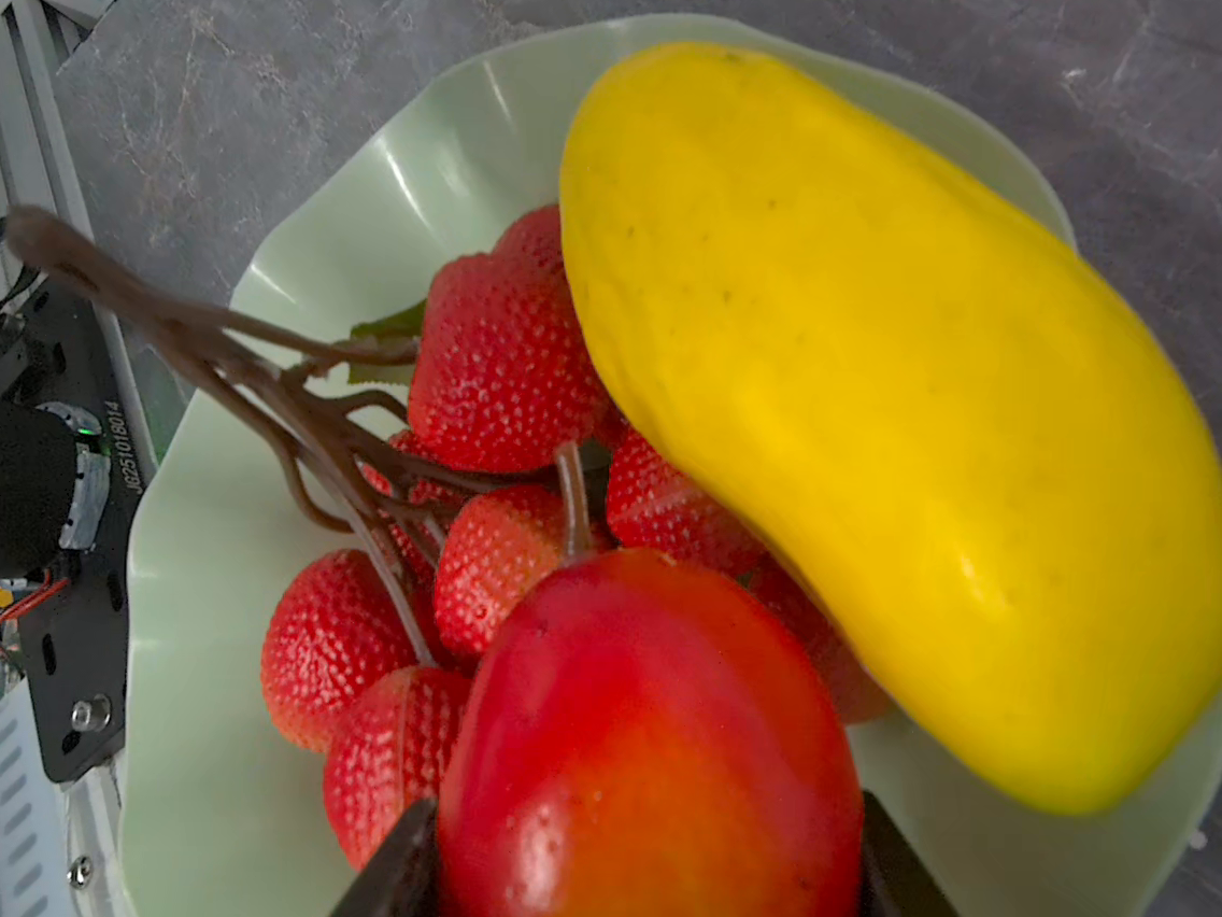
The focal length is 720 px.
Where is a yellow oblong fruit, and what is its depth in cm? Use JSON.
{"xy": [889, 423], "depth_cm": 7.8}
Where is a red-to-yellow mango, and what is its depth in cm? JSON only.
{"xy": [647, 800], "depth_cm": 7.1}
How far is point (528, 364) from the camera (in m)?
0.130
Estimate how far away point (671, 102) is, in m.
0.101
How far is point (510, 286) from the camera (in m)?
0.133
